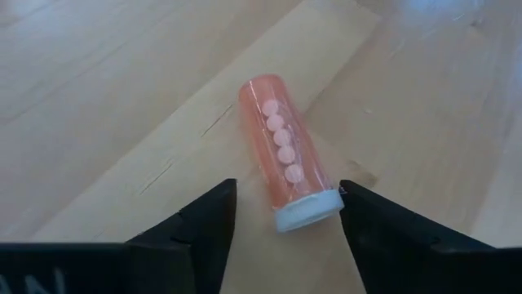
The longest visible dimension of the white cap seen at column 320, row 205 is twenty-six millimetres.
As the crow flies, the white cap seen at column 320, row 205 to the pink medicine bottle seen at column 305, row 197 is seven millimetres.
